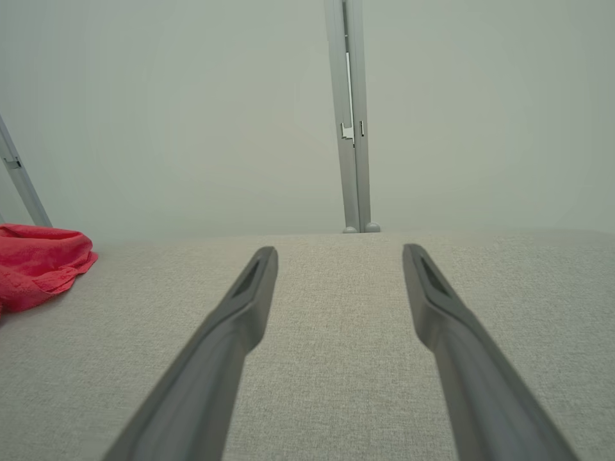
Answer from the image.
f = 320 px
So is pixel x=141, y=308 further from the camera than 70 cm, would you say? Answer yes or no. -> no
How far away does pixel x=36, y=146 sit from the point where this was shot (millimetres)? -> 866 mm
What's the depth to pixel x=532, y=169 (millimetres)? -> 655 mm
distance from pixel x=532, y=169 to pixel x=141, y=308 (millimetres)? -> 771 mm
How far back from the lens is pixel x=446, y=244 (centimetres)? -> 41.6 cm
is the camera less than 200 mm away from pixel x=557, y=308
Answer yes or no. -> no
